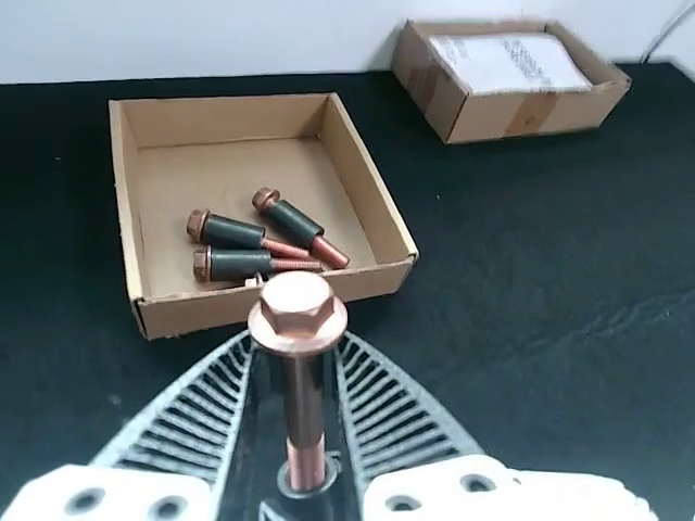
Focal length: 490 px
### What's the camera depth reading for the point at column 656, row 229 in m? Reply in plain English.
From the viewpoint of this photo, the point at column 656, row 229 is 0.417m away.

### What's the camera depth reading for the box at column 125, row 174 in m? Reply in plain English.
From the viewpoint of this photo, the box at column 125, row 174 is 0.282m away.

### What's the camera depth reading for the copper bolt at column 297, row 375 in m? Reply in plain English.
From the viewpoint of this photo, the copper bolt at column 297, row 375 is 0.113m away.

